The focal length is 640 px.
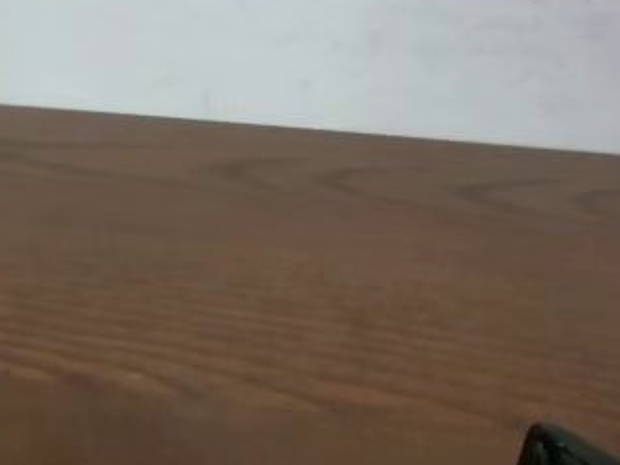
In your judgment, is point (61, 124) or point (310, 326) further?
point (61, 124)

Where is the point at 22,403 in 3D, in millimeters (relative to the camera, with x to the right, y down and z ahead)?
(-141, 84, 294)

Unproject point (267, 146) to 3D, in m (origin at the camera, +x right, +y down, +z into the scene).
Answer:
(-0.040, -0.078, 0.580)

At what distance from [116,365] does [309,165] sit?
0.28 meters

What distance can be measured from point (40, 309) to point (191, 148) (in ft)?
0.80

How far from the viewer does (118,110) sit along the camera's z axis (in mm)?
602

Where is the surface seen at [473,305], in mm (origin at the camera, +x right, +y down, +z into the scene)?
(99, 45, 418)

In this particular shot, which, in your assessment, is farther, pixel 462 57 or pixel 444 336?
pixel 462 57

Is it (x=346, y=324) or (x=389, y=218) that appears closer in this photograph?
(x=346, y=324)

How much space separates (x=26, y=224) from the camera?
422 mm

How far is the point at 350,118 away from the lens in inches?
24.21

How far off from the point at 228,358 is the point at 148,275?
8.7cm

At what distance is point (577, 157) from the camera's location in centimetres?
63.5

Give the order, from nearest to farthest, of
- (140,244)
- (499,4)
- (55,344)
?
(55,344)
(140,244)
(499,4)

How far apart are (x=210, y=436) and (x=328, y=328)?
0.11 meters

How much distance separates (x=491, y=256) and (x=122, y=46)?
36.4cm

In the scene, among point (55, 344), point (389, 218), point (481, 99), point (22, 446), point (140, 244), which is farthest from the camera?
point (481, 99)

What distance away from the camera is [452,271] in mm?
447

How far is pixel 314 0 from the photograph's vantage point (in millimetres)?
553

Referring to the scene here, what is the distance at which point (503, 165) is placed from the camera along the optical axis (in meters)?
0.60

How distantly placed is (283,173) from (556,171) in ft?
0.81

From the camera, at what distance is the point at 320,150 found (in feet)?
1.92

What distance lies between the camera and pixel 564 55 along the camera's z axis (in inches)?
23.26
